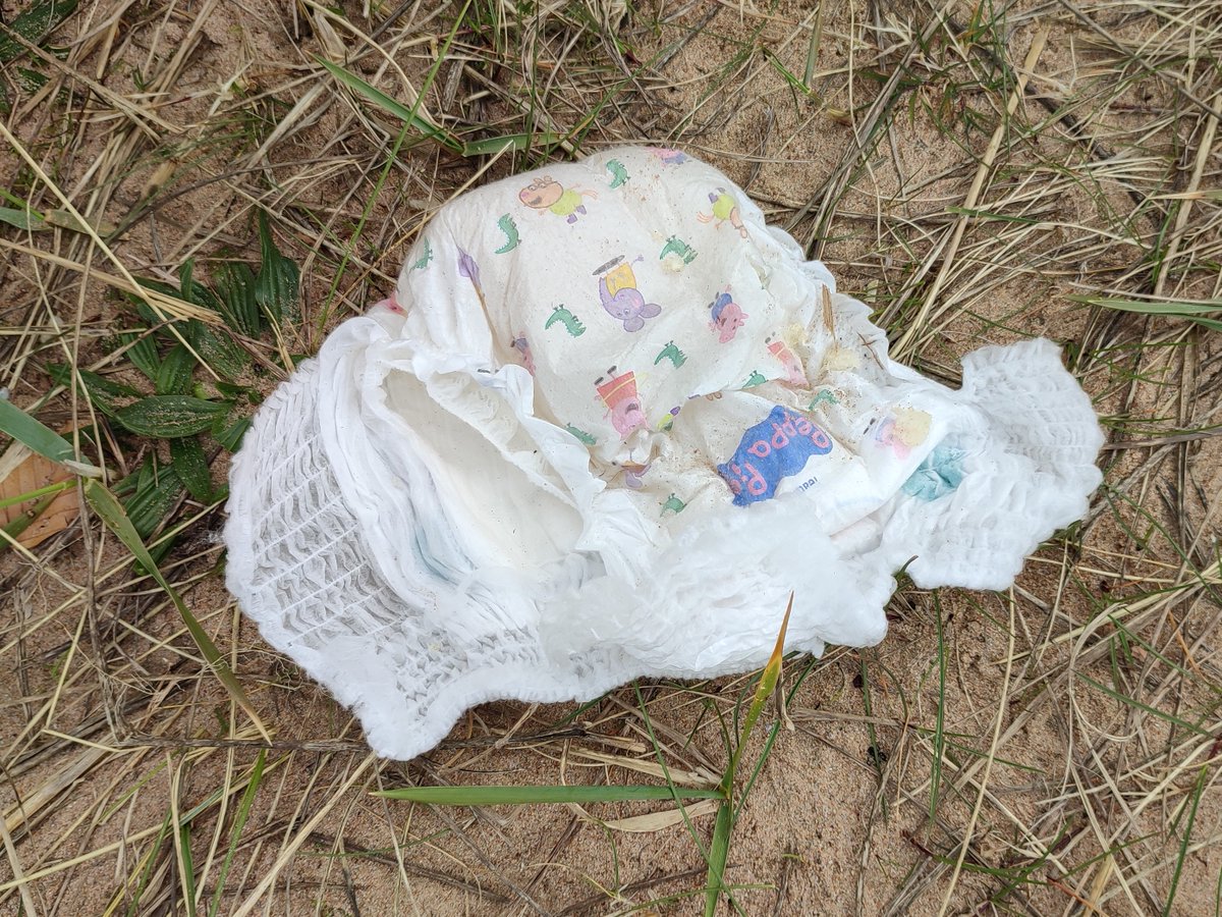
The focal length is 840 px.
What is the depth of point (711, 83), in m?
0.445
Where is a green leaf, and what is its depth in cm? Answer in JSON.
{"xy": [543, 794], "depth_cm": 33.0}
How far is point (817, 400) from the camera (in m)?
0.389
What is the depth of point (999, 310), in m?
0.438
